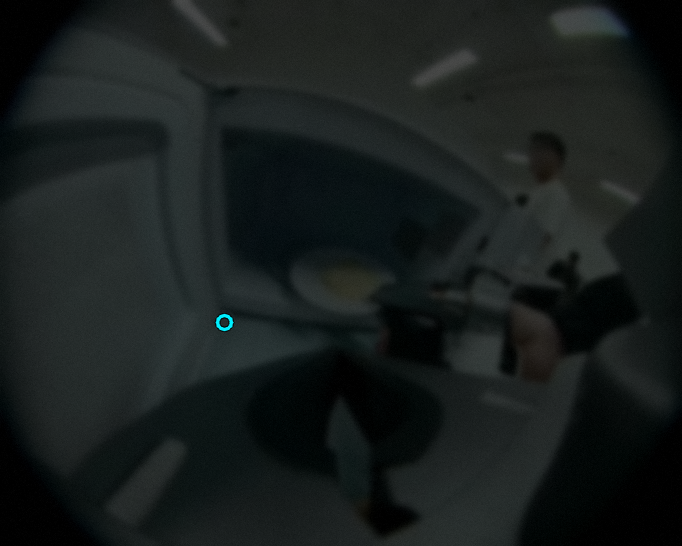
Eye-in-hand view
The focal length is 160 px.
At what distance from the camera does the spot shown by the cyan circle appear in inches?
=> roughly 7.4 inches
